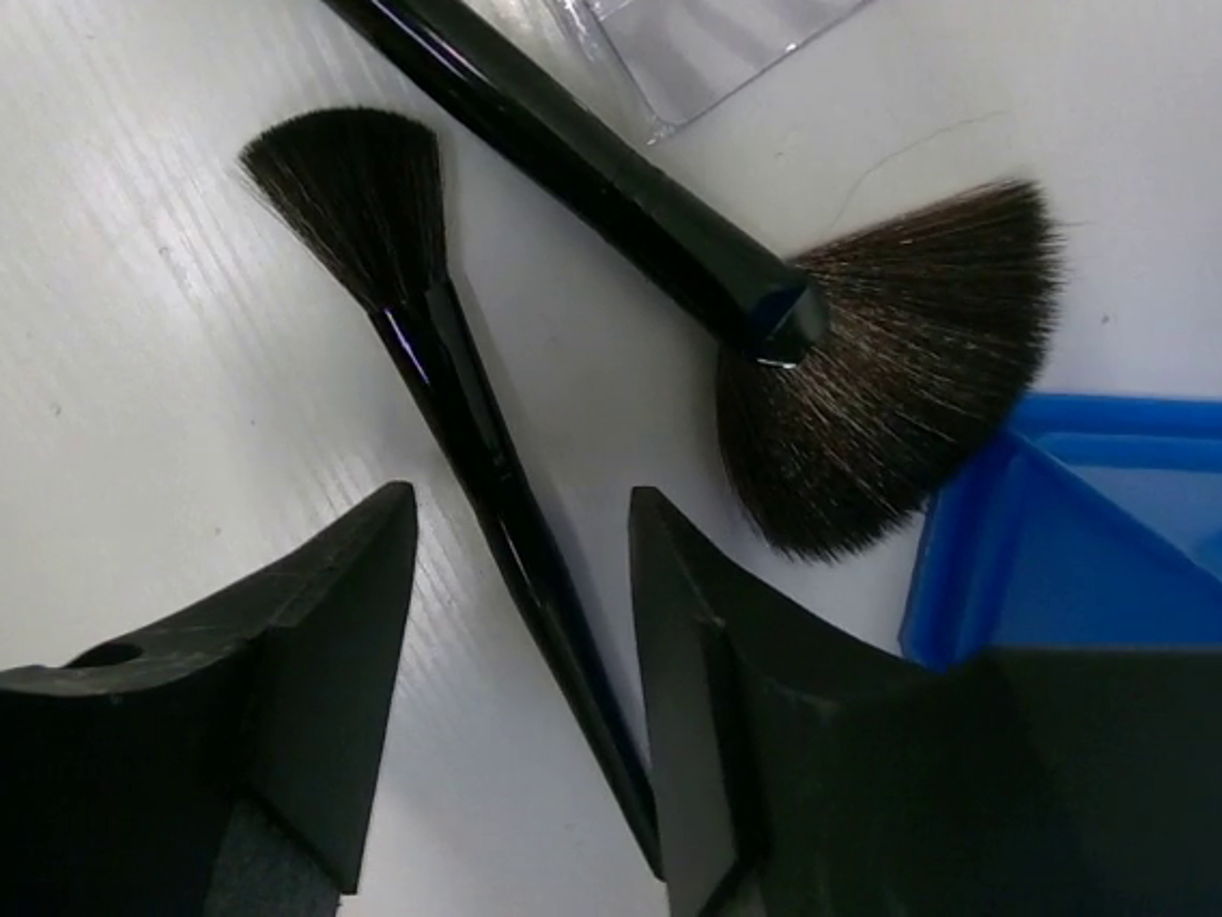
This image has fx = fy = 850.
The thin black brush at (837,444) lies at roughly 149 mm from the camera.
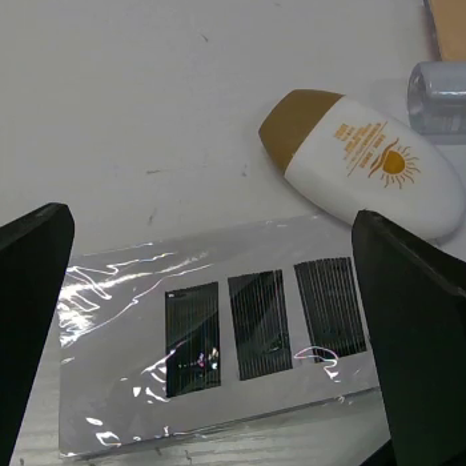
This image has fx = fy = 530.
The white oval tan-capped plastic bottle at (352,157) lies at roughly 233 mm from the camera.
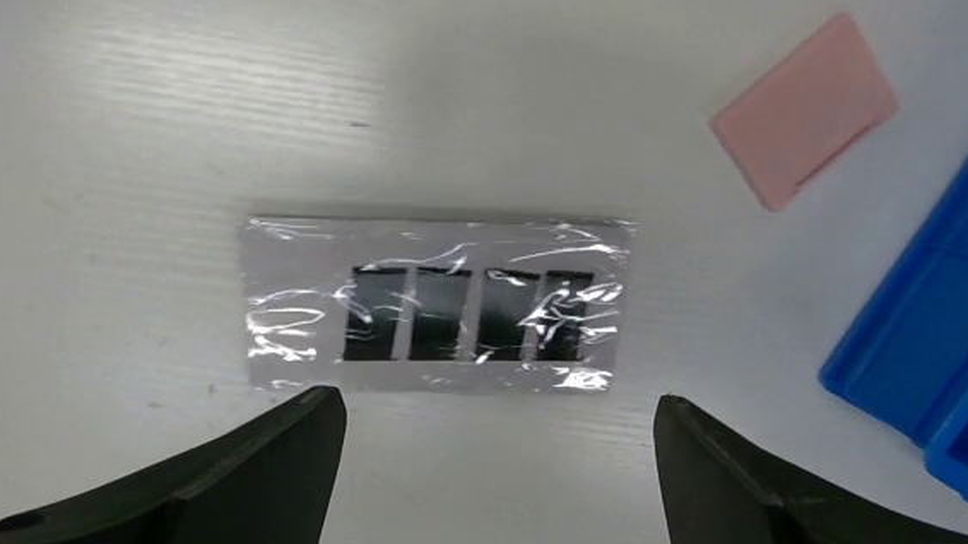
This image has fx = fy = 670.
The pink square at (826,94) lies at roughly 304 mm from the camera.
